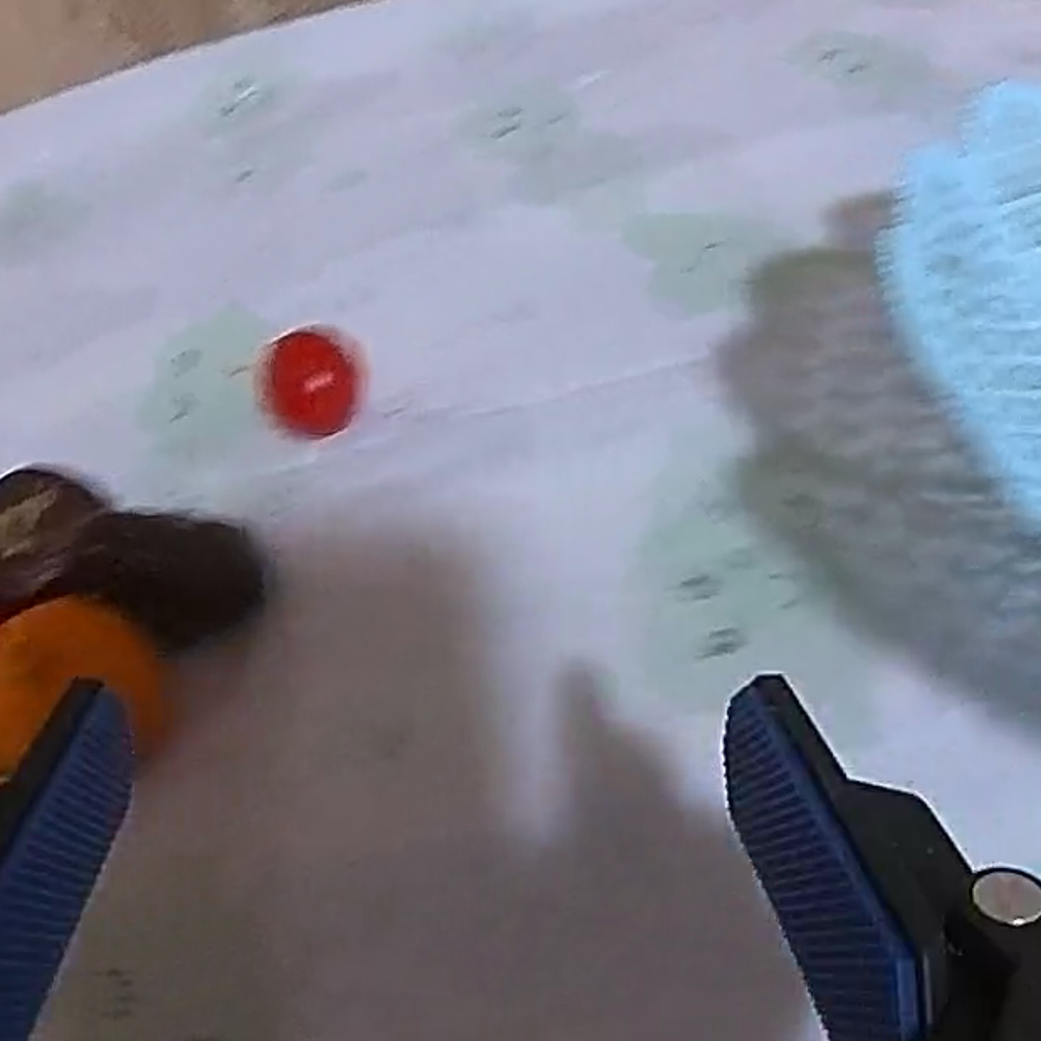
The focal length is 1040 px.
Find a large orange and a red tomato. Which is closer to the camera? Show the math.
Large orange: at (71, 637), depth ≈ 18.7 cm
Red tomato: at (313, 380), depth ≈ 25.2 cm
Compare the depths: 18.7 < 25.2
Closer to the camera: large orange
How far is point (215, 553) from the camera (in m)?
0.204
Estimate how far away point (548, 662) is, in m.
0.193
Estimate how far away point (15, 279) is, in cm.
38.2
